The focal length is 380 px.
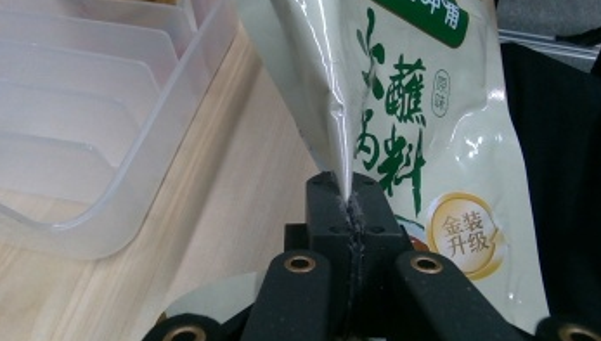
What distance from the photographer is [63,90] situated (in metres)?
0.18

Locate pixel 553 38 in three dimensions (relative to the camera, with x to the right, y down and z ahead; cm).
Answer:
(82.5, -42.9, 121.5)

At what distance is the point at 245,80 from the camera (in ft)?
0.89

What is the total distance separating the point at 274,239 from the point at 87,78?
0.447ft

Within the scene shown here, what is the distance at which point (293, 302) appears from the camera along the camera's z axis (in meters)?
0.06

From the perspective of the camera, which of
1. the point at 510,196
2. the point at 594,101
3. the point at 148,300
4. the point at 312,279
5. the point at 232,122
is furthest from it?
the point at 594,101

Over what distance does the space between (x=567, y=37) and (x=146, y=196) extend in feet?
4.64

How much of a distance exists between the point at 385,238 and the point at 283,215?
0.13 meters

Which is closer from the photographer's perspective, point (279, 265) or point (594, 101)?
point (279, 265)

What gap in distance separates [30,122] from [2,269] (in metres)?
0.08

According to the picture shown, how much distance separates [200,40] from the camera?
8.81 inches

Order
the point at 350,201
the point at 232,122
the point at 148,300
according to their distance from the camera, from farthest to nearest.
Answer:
the point at 232,122 → the point at 148,300 → the point at 350,201

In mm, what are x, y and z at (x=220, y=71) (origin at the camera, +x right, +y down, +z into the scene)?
(-58, -72, 277)

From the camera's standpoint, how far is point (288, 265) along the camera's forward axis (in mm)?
71

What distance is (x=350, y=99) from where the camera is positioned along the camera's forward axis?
0.10m

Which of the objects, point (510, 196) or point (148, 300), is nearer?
point (148, 300)

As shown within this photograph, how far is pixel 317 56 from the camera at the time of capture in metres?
0.09

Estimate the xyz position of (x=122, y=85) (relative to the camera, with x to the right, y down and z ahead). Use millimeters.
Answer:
(-97, -46, 206)

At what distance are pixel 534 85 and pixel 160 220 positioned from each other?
34.1 cm

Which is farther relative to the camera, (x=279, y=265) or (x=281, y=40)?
(x=281, y=40)

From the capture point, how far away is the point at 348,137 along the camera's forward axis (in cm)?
9.4

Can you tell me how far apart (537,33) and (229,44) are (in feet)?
4.51

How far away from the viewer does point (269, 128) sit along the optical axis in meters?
0.25
